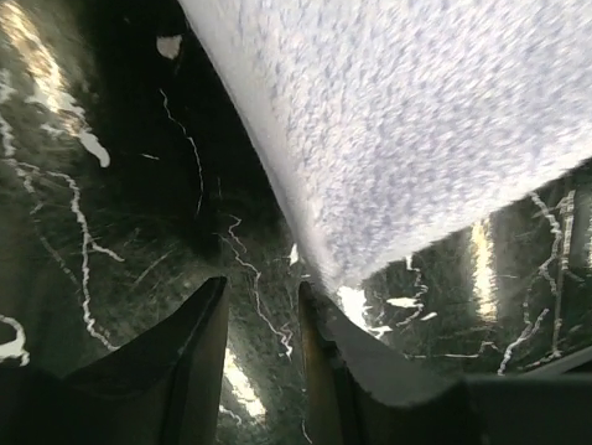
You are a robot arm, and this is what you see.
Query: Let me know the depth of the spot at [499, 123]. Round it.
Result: approximately 14 centimetres
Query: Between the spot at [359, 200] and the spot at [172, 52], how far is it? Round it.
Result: approximately 6 centimetres
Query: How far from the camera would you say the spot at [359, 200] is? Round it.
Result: approximately 14 centimetres
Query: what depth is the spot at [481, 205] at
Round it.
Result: approximately 15 centimetres
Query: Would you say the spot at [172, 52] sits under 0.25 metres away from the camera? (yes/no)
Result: yes
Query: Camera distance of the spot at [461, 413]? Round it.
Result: approximately 3 centimetres
